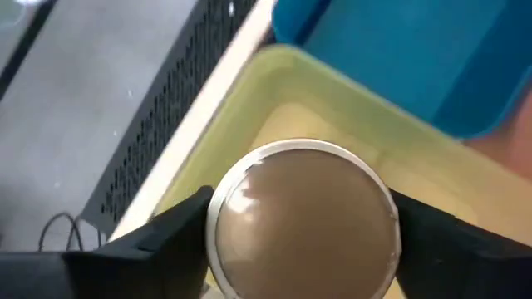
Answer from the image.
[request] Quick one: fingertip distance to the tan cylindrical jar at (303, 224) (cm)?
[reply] 2 centimeters.
